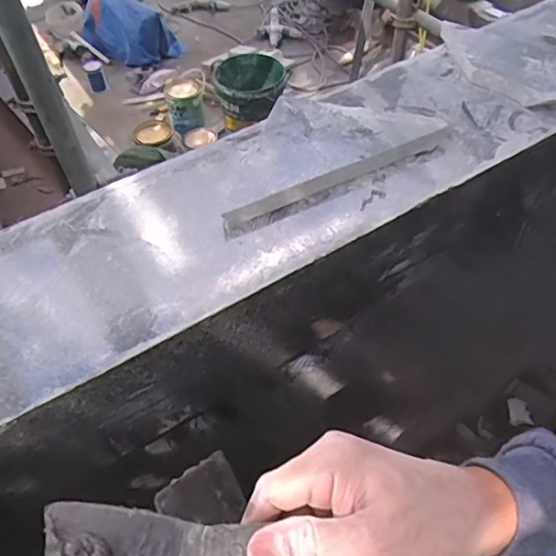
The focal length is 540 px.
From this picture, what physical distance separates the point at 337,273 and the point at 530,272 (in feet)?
2.537

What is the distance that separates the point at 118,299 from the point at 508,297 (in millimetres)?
1003

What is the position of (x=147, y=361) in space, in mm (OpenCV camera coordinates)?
(-106, 67, 433)

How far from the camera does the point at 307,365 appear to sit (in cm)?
68.9

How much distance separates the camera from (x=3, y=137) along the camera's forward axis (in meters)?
2.297

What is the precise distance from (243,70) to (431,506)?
6.541 feet

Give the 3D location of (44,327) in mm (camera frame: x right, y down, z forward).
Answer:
(-192, 41, 440)

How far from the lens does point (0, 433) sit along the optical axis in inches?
15.50

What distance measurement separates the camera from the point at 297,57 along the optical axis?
7.800 ft

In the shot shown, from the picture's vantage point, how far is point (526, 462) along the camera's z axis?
0.289m

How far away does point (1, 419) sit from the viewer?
39.3 centimetres

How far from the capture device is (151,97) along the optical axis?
230.6 centimetres

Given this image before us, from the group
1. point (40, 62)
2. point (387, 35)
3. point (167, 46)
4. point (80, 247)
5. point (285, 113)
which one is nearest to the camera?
point (80, 247)

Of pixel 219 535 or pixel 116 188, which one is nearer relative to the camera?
pixel 219 535

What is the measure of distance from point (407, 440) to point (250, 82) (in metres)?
1.467

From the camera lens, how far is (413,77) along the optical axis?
0.617 metres

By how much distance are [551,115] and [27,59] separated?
738 mm

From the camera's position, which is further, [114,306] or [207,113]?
[207,113]

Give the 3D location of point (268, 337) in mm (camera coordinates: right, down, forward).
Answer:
(-9, 57, 513)

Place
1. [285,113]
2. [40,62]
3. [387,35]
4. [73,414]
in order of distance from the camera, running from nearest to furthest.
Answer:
[73,414] < [285,113] < [40,62] < [387,35]

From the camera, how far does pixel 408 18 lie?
163.9 cm

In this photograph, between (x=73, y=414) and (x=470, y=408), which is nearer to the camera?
(x=73, y=414)

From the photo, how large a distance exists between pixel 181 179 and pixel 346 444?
13.60 inches
